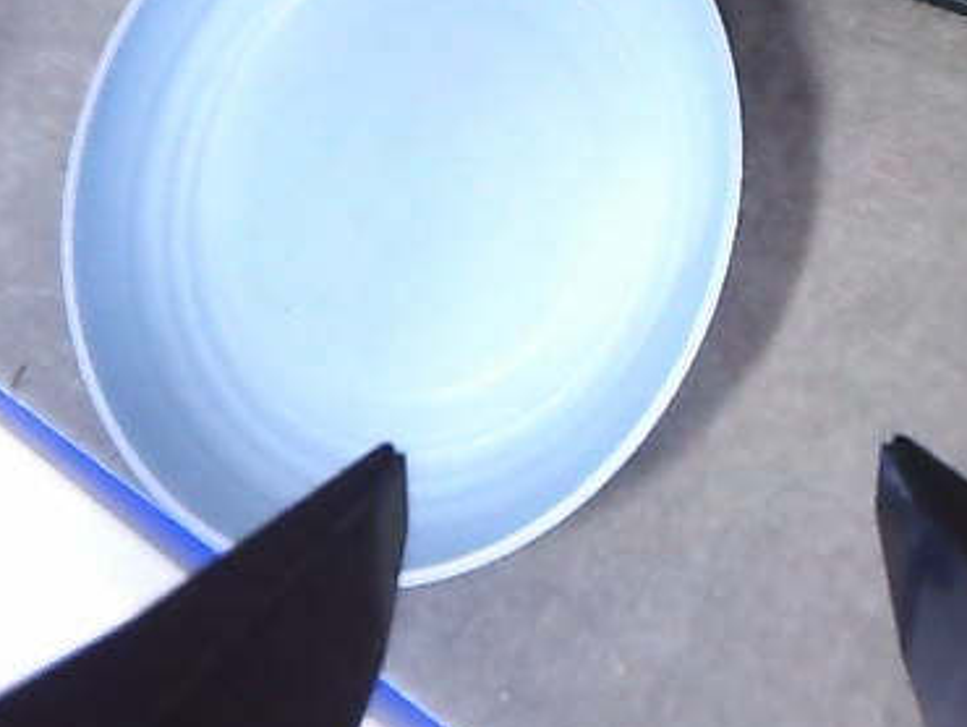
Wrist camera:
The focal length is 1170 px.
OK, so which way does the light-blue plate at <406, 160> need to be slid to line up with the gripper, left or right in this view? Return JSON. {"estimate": "right"}
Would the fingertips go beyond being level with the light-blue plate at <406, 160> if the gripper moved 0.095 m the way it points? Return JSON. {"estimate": false}
